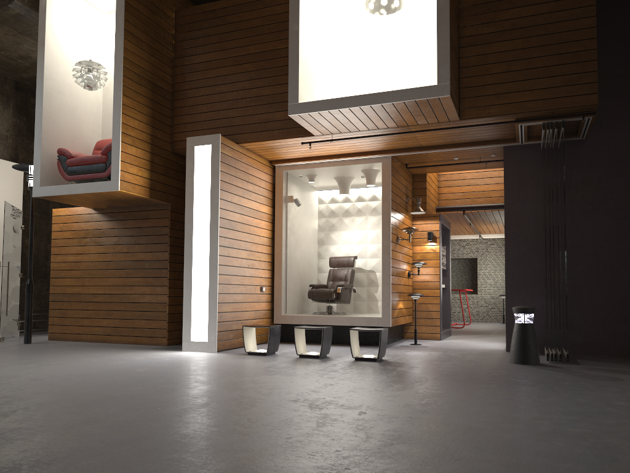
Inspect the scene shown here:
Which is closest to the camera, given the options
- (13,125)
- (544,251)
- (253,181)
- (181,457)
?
(181,457)

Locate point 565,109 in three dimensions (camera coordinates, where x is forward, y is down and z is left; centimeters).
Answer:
(659, -186, -303)

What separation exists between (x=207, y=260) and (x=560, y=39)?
5.35m

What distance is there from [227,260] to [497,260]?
11.5m

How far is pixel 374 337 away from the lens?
874 cm

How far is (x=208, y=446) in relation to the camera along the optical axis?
2.90 metres

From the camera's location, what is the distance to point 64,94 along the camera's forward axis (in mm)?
8495

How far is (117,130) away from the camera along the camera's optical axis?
7.55 metres

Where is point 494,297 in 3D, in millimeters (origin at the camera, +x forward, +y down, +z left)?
(17004, 1041, -5616)

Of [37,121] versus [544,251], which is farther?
[37,121]

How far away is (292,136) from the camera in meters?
7.86

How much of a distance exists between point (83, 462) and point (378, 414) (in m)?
1.90

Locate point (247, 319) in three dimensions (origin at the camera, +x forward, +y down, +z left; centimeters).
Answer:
(846, 87, 105)

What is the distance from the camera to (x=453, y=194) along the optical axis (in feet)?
37.1

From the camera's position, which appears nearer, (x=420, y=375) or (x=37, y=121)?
(x=420, y=375)

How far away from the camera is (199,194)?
7812 mm

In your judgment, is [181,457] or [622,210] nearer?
[181,457]

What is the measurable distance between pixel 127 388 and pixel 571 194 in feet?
21.2

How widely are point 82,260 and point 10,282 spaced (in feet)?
4.69

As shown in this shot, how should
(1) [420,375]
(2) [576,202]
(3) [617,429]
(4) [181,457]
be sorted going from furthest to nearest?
(2) [576,202] → (1) [420,375] → (3) [617,429] → (4) [181,457]

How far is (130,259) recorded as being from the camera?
8796mm

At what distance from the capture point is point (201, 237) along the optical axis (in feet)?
25.5

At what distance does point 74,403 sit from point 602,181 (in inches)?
282
